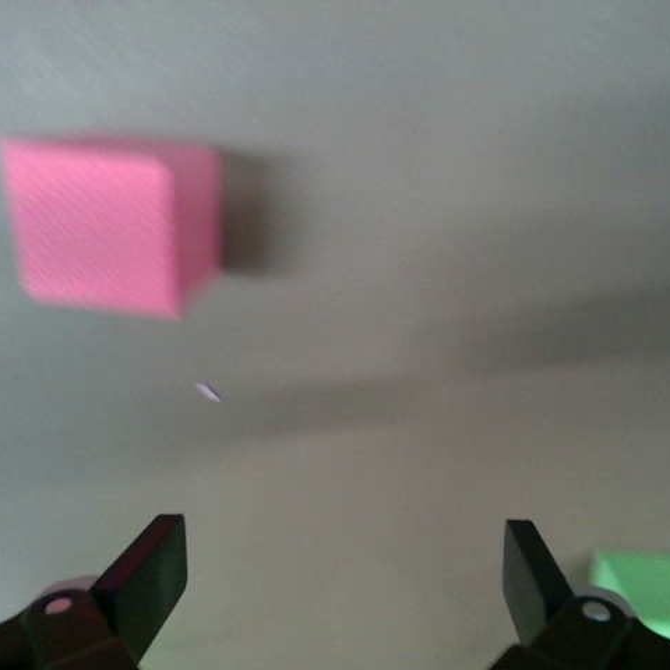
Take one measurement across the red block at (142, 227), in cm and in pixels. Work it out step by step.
Actual size ≈ 8.5 cm
Opposite edges: (10, 227), (222, 227)
Size in pixels = 222 - 10 = 212 px
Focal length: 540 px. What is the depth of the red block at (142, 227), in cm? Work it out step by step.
Depth = focal length · actual size / size in pixels = 540 · 8.5 / 212 = 21.7 cm
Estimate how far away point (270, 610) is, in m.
0.37
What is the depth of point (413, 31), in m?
0.22
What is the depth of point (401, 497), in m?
0.32
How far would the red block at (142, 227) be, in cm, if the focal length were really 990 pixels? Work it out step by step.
Depth = focal length · actual size / size in pixels = 990 · 8.5 / 212 = 39.7 cm
